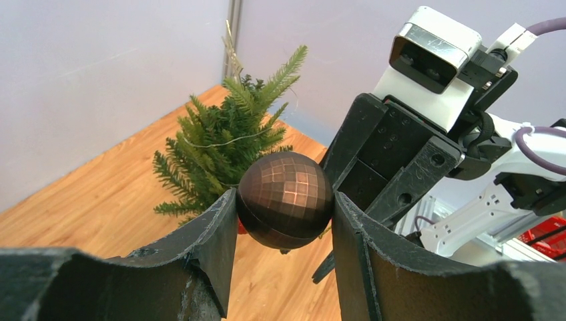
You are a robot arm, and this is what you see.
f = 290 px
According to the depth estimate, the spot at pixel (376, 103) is 0.19 meters from the camera.
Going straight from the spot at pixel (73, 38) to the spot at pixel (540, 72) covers 0.95 meters.
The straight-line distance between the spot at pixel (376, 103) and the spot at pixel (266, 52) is 0.80 meters.
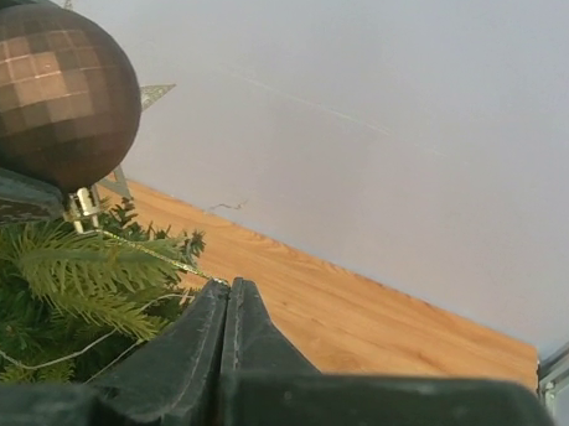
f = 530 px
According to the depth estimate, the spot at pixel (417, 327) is 0.73 meters from the camera.
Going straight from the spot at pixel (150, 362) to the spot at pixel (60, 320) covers 0.18 meters.
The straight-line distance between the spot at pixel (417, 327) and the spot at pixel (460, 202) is 0.19 meters.
